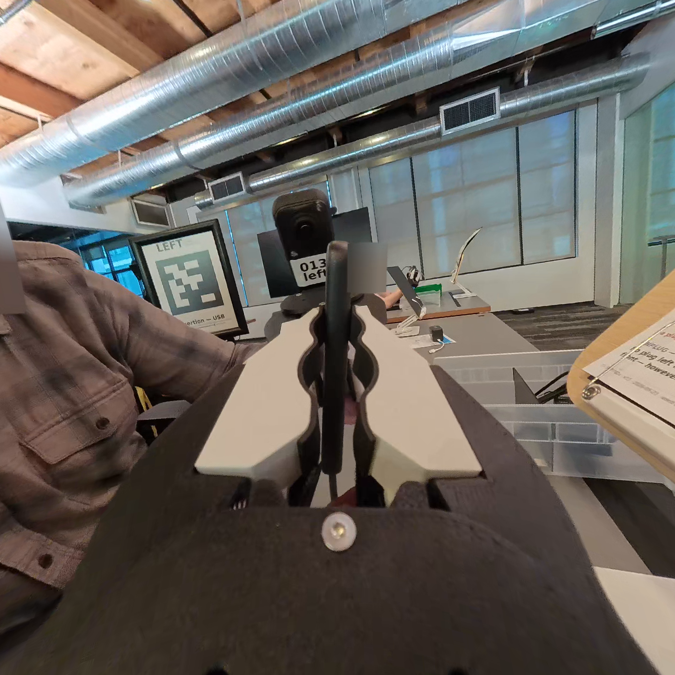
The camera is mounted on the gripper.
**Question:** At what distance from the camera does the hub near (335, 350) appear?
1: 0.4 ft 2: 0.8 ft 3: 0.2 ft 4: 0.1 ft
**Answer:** 1

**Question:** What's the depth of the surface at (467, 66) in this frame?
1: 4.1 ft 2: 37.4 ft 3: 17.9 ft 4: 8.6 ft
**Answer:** 4

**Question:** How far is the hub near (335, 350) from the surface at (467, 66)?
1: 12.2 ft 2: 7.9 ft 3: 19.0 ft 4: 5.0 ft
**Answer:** 1

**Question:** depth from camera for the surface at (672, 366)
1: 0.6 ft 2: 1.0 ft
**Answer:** 1

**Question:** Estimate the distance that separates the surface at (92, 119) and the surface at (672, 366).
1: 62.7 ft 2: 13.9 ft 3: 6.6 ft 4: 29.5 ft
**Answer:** 2

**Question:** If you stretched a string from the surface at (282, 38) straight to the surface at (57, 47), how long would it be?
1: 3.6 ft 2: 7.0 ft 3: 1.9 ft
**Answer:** 2

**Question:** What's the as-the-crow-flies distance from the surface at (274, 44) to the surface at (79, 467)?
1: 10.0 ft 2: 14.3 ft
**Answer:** 1

